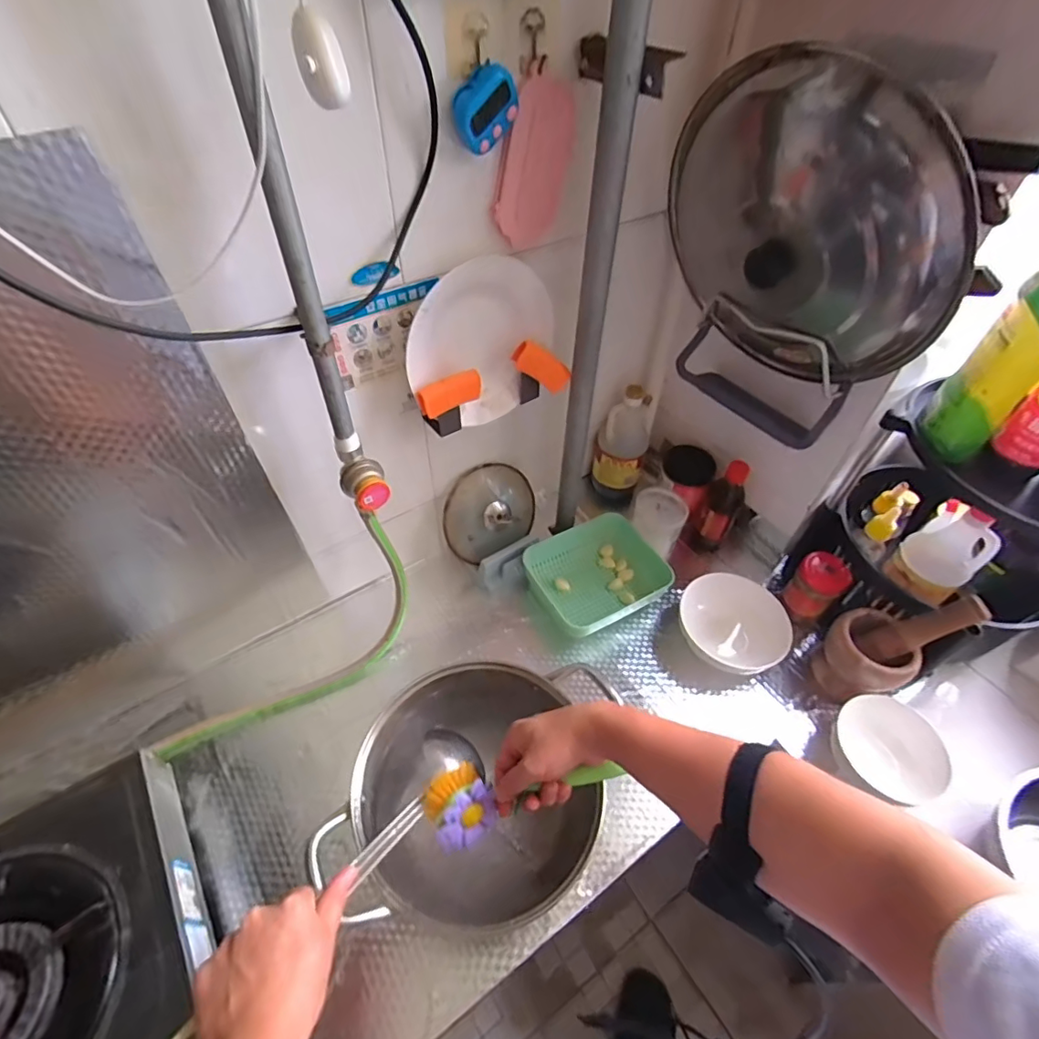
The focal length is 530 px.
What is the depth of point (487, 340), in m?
0.620
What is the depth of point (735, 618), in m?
0.749
